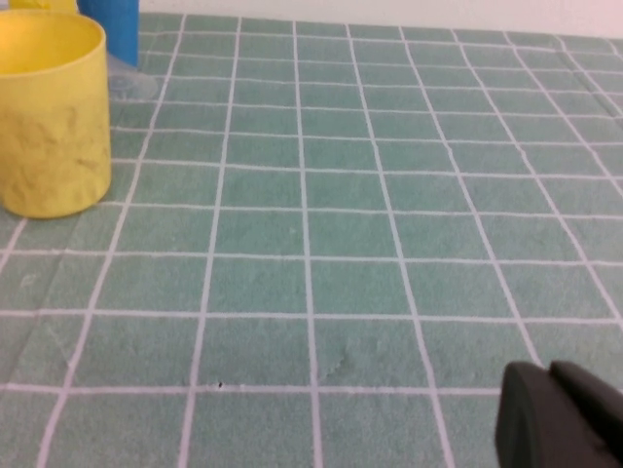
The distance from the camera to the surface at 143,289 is 0.284 metres.
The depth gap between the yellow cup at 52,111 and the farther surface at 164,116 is 0.116 metres.
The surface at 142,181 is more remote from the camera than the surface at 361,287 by 0.049 metres.
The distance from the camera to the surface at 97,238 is 0.308 metres.
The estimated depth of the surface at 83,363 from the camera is 0.251 metres.
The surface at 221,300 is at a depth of 0.283 metres.
